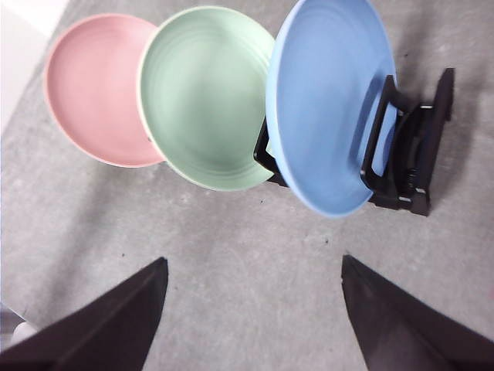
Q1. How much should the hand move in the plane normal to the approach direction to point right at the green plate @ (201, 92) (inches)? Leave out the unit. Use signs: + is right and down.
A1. (-2.3, -1.1)

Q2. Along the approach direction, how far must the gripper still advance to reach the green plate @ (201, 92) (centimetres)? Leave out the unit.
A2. 29.7

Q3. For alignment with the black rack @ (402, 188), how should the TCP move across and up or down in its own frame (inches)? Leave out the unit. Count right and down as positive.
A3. (5.9, 2.3)

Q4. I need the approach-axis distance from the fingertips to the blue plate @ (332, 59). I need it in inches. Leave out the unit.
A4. 9.4

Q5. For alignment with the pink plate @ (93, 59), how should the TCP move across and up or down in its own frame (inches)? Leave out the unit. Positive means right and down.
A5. (-8.4, -2.3)

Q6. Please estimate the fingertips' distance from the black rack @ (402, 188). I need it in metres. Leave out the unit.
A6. 0.271

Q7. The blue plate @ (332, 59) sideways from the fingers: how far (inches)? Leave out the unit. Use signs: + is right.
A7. 2.9

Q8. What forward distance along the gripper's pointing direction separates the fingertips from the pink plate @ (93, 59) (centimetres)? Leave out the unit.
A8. 39.1

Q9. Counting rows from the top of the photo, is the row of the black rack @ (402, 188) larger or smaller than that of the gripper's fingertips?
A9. smaller

